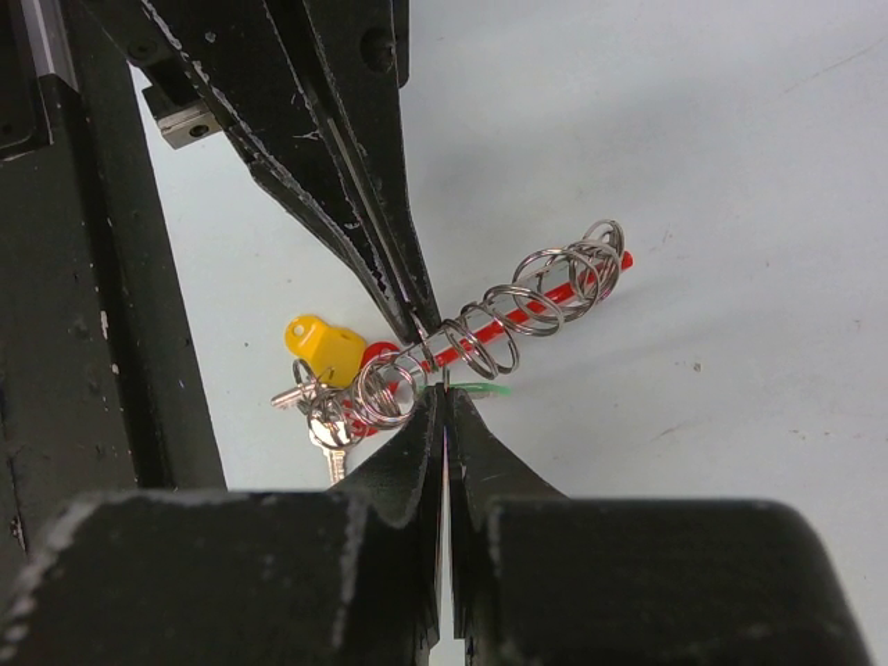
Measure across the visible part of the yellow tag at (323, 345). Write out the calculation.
Physical span ≈ 2.5 cm
Edge pixels: (312, 371), (333, 327)
Span in pixels = √((333 - 312)² + (371 - 327)²) = 49 px
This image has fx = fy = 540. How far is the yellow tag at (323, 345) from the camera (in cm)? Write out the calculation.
Distance = focal length × physical span / span in pixels = 540 × 2.5 / 49 = 27.6 cm
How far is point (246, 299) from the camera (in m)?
0.288
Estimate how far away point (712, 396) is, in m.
0.280
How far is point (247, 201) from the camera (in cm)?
29.6
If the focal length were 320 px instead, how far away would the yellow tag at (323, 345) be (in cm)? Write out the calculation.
Distance = focal length × physical span / span in pixels = 320 × 2.5 / 49 = 16.3 cm
